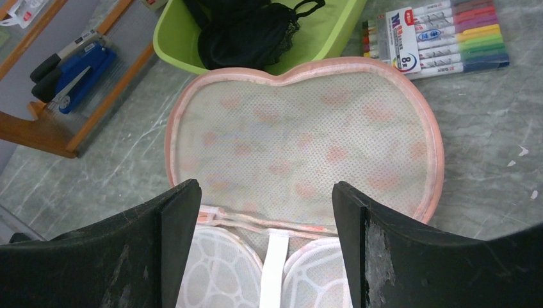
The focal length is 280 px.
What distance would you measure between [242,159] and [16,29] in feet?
1.203

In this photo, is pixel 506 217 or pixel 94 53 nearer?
pixel 506 217

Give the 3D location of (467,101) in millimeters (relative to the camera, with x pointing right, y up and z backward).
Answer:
(202, 54, -291)

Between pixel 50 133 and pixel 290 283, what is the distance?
0.497 metres

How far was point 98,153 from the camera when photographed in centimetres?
48.2

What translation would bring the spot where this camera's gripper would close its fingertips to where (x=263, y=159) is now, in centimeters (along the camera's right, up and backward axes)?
(-1.0, 1.1, -18.4)

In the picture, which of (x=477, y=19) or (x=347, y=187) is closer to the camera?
(x=347, y=187)

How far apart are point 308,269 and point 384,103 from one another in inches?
7.24

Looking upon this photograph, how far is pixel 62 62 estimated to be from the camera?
0.500 m

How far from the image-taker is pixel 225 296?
0.319m

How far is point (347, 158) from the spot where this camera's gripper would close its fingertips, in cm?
15.2

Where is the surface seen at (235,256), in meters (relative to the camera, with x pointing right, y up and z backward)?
(-0.046, -0.118, -0.315)

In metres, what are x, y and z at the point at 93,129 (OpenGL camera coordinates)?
(-0.336, 0.043, -0.506)

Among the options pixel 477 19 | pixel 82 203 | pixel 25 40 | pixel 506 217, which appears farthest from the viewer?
pixel 82 203

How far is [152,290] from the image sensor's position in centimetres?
9.2

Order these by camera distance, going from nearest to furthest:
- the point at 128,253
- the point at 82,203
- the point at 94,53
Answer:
the point at 128,253 → the point at 82,203 → the point at 94,53

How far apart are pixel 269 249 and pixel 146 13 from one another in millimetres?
517

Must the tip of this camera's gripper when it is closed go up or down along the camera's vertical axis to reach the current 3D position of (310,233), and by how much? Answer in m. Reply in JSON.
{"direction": "down", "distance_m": 0.069}

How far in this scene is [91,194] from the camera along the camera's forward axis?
45.5 centimetres

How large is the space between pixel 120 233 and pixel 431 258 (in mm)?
77

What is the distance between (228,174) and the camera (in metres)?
0.346

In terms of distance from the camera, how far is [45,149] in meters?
0.448

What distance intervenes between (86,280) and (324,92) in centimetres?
25.5

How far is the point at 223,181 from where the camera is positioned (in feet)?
1.144

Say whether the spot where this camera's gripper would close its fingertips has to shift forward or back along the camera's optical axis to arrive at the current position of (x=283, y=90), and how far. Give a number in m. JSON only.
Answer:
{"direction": "forward", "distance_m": 0.136}

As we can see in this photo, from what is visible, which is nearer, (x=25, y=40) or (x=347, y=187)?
(x=347, y=187)

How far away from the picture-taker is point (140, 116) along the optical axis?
47.1cm
